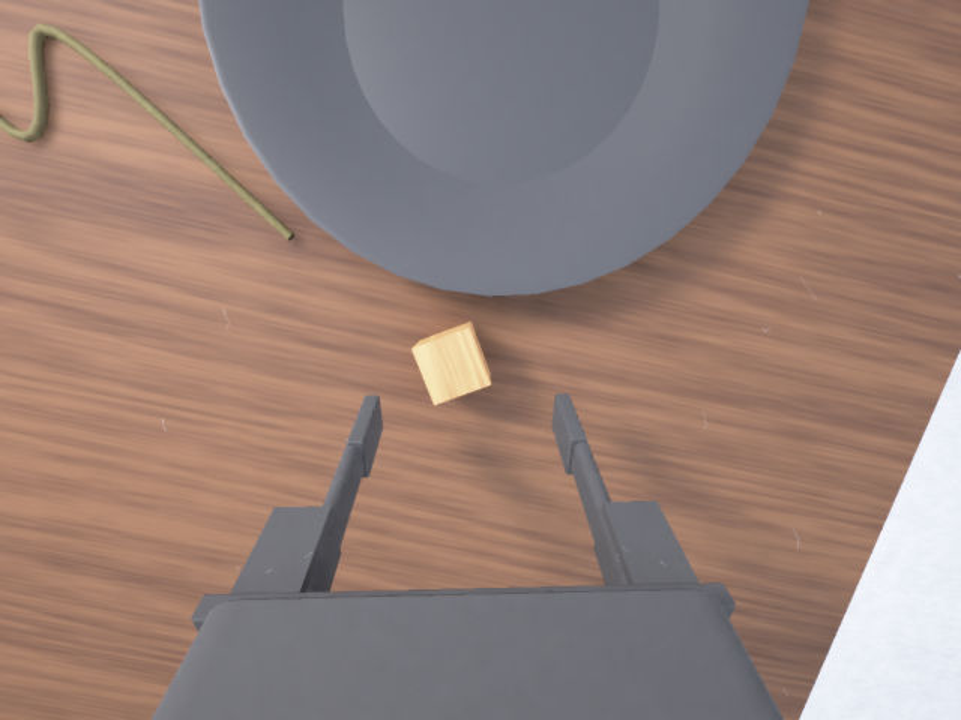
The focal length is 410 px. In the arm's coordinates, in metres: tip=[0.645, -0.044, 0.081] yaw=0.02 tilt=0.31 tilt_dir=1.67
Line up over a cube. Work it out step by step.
Cube: at (452, 363)
Where the gripper would land: (469, 388)
Offset right in the image: about -0.007 m
Offset up in the image: about 0.018 m
Image right, in the arm's axes = (cos(yaw), sin(yaw)) = (cos(0.02), sin(0.02)) = (1.000, 0.020)
Image up, in the arm's axes = (-sin(yaw), cos(yaw)) = (-0.020, 1.000)
Move = offset right * image right + offset up * image up = -0.007 * (1.000, 0.020) + 0.018 * (-0.020, 1.000) = (-0.007, 0.018) m
Target = tip + move = (0.645, -0.044) + (-0.007, 0.018) = (0.638, -0.026) m
Distance to move = sqrt((-0.007)^2 + 0.018^2) = 0.019 m
Lined up to begin with (within 0.02 m)? 0.019 < 0.02, so yes
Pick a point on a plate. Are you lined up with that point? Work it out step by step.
Plate: at (502, 123)
Where the gripper would land: (469, 388)
Offset right in the image: about 0.015 m
Offset up in the image: about 0.125 m
Image right, in the arm's axes = (cos(yaw), sin(yaw)) = (cos(0.02), sin(0.02)) = (1.000, 0.020)
Image up, in the arm's axes = (-sin(yaw), cos(yaw)) = (-0.020, 1.000)
Move = offset right * image right + offset up * image up = 0.015 * (1.000, 0.020) + 0.125 * (-0.020, 1.000) = (0.012, 0.125) m
Target = tip + move = (0.645, -0.044) + (0.012, 0.125) = (0.657, 0.081) m
Distance to move = sqrt(0.012^2 + 0.125^2) = 0.126 m
Lined up (within 0.02 m)? 0.126 >= 0.02, so no
